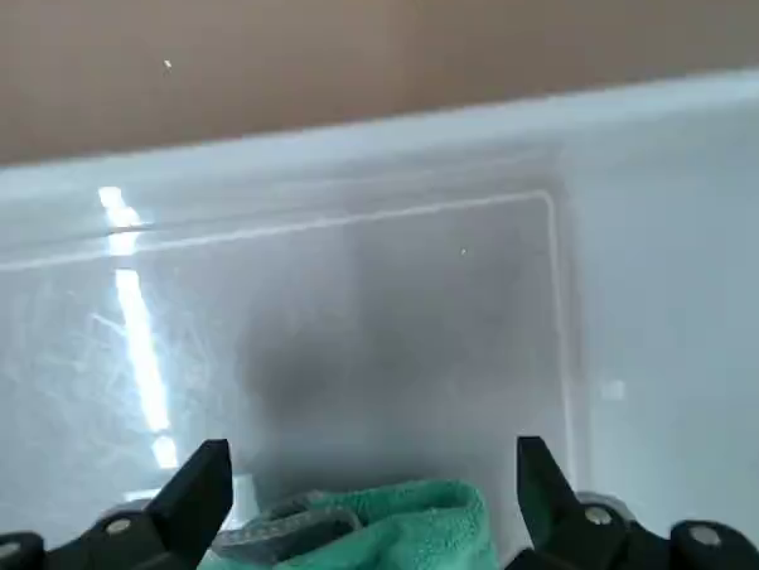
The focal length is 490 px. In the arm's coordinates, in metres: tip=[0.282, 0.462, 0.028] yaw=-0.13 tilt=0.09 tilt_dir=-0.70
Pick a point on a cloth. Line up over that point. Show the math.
Cloth: pixel (419, 525)
Going straight down, the gripper lands at: (377, 410)
Error right in the image ≈ 0.011 m
Error up in the image ≈ -0.020 m
Image right, in the arm's axes = (cos(yaw), sin(yaw)) = (cos(-0.13), sin(-0.13)) = (0.992, -0.130)
Image up, in the arm's axes = (-sin(yaw), cos(yaw)) = (0.130, 0.992)
Move = error right × image right + error up × image up = 0.011 × (0.992, -0.130) + (-0.020) × (0.130, 0.992) = (0.008, -0.021) m
New position = tip + move = (0.282, 0.462) + (0.008, -0.021) = (0.290, 0.441) m
Length of the move = √(0.008² + (-0.021)²) = 0.022 m
Already lined up (within 0.02 m)? 0.022 ≥ 0.02, so no
